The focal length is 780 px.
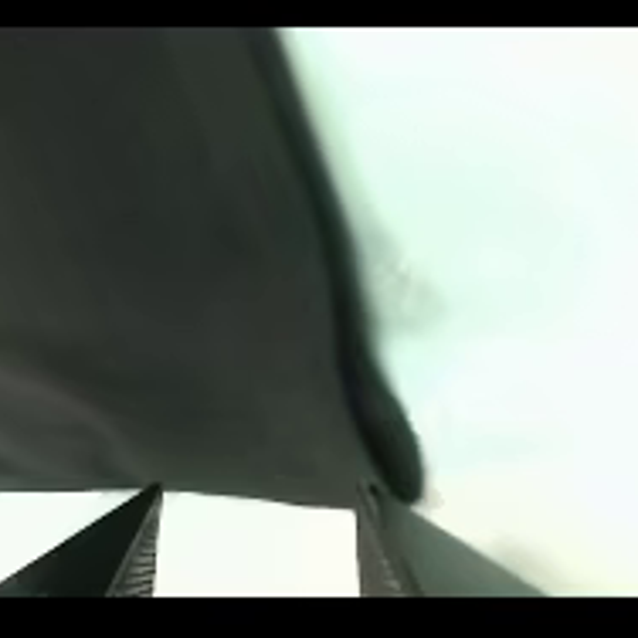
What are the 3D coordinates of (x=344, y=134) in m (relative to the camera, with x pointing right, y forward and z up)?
(0.005, 0.171, 0.040)

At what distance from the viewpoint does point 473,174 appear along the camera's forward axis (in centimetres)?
16.5

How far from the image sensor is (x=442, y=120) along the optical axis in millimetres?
161

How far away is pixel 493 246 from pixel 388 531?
0.213 feet

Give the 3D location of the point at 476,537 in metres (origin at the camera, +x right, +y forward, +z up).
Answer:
(0.045, 0.224, -0.063)

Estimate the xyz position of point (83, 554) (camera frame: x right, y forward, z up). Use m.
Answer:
(-0.044, 0.141, -0.044)

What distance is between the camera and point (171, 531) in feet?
0.958

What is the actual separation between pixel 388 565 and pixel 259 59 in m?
0.111

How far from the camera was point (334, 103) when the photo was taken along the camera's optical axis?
16.8 cm

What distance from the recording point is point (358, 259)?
18.8 cm

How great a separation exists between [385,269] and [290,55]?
0.053 metres

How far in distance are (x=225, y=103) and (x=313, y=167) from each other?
25 mm

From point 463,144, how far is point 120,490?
0.650ft

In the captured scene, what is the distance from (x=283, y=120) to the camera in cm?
17.5

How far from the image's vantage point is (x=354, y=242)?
0.610 ft

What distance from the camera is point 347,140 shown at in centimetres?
17.2

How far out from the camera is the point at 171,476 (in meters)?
0.271
